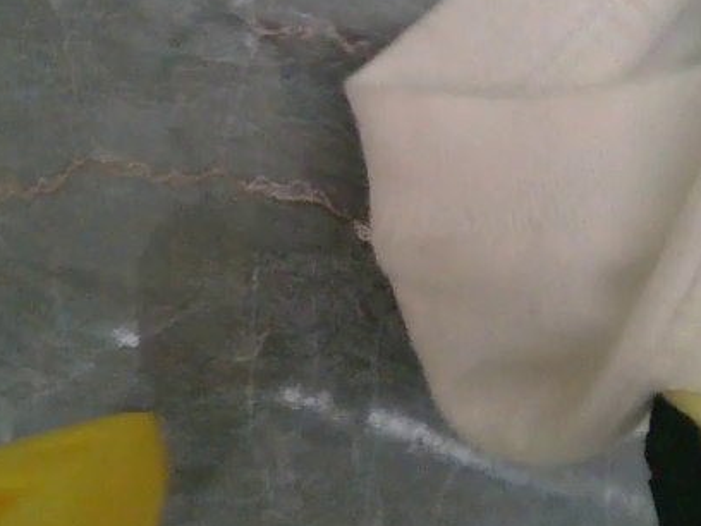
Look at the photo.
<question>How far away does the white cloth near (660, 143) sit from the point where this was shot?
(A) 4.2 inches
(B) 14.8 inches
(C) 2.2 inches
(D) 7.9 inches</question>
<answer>A</answer>
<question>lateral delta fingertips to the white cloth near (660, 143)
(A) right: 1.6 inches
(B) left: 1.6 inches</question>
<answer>A</answer>
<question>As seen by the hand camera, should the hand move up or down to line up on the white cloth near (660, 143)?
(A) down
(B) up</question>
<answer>B</answer>
